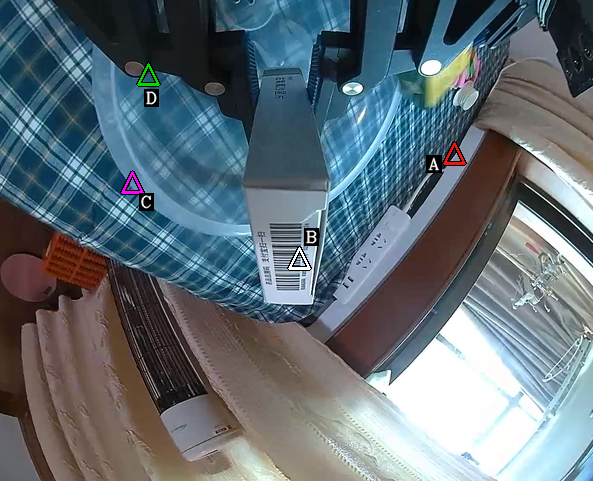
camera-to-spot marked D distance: 9 cm.
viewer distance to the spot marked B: 8 cm.
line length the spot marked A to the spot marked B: 65 cm.
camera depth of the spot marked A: 55 cm.
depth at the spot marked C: 10 cm.
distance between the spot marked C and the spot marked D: 6 cm.
